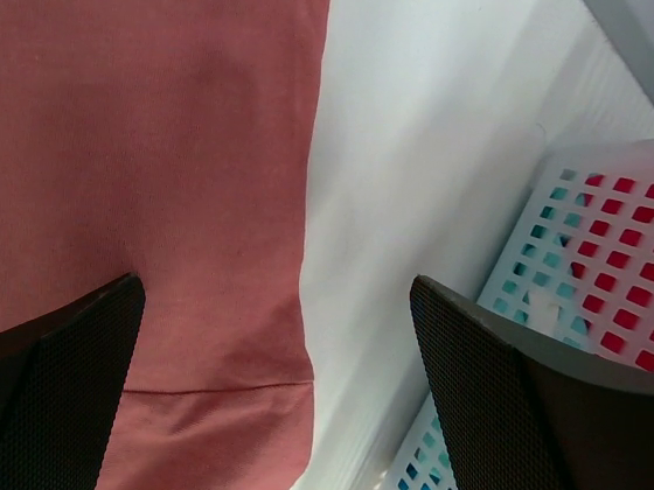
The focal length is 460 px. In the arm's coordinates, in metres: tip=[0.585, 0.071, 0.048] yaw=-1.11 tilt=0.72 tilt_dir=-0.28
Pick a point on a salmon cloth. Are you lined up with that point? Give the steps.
Salmon cloth: pixel (112, 98)
Spot straight below the gripper: (245, 258)
Gap right in the picture ≈ -0.040 m
Gap up in the picture ≈ 0.058 m
Picture right, in the arm's axes = (cos(yaw), sin(yaw)) = (cos(-1.11), sin(-1.11)) = (0.445, -0.896)
Picture up, in the arm's axes = (-sin(yaw), cos(yaw)) = (0.896, 0.445)
Move = gap right × picture right + gap up × picture up = -0.040 × (0.445, -0.896) + 0.058 × (0.896, 0.445) = (0.034, 0.062) m
Target = tip + move = (0.585, 0.071) + (0.034, 0.062) = (0.619, 0.133) m
Distance to move = √(0.034² + 0.062²) = 0.071 m
Lined up (within 0.02 m)? 0.071 ≥ 0.02, so no
